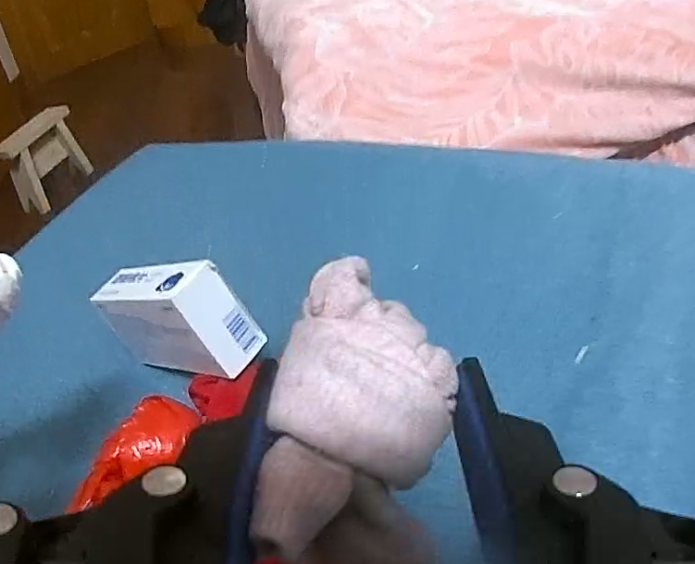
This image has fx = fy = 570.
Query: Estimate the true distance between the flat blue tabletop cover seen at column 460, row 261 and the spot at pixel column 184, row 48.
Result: About 301.2 centimeters apart.
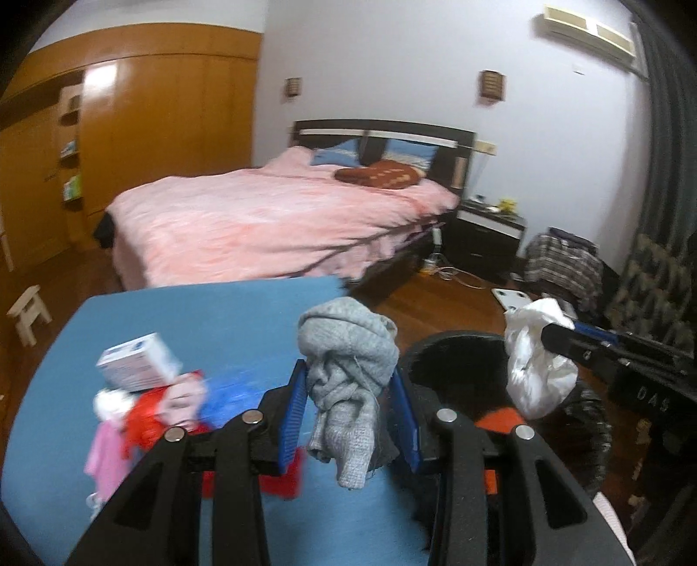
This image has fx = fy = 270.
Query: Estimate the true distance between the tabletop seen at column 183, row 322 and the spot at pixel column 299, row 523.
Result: About 34.7 centimeters apart.
